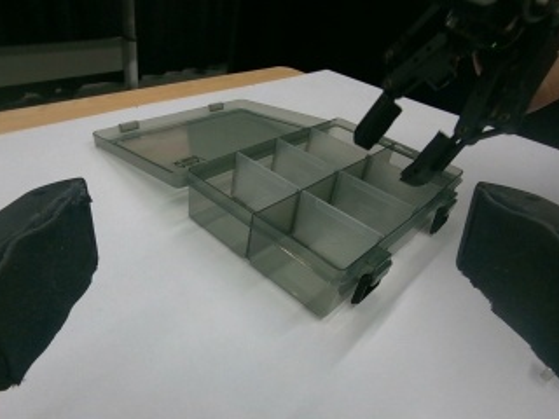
pixel of the box:
[299, 217]
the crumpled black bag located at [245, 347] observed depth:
Not in the image
real distance the spot at pixel [371, 238] to the spot at pixel [488, 315]:
4 inches
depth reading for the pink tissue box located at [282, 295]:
Can't see any pink tissue box
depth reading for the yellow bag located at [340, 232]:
Yellow bag not visible
